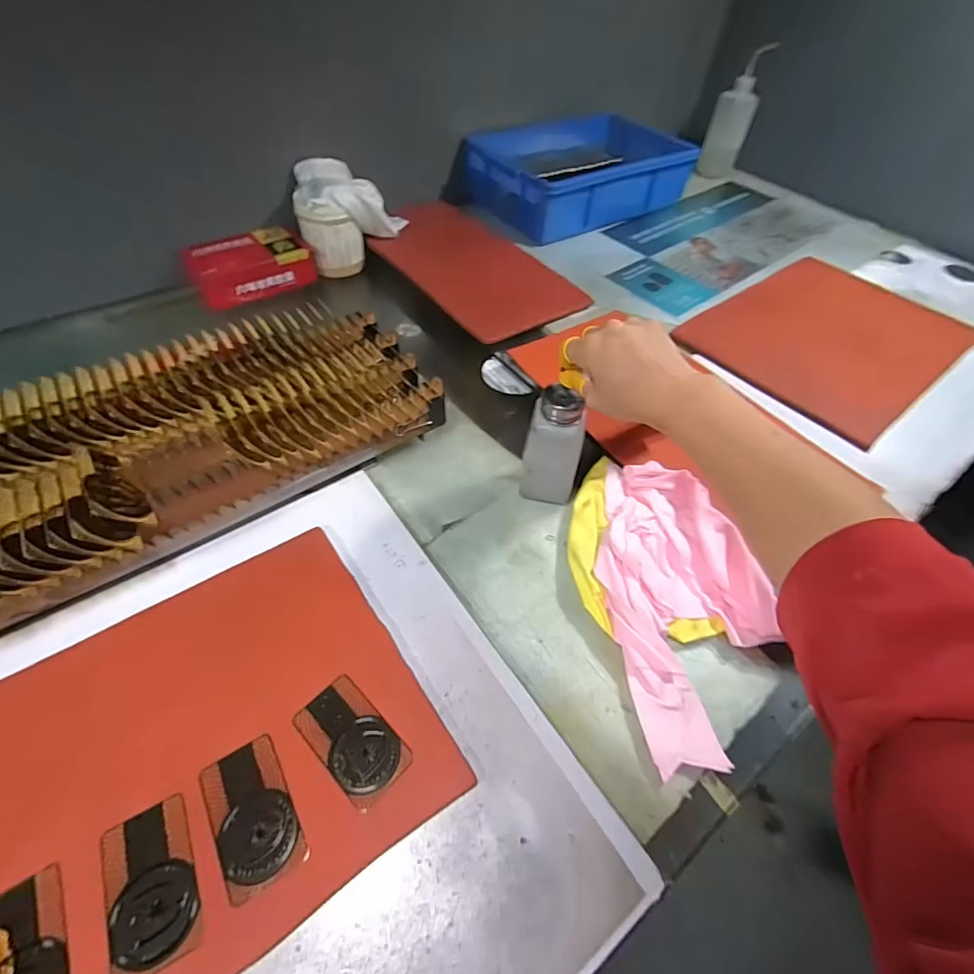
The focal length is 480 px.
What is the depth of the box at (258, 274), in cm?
75.0
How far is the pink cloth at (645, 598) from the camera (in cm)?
44.3
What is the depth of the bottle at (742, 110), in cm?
106.4
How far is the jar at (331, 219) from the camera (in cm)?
77.7
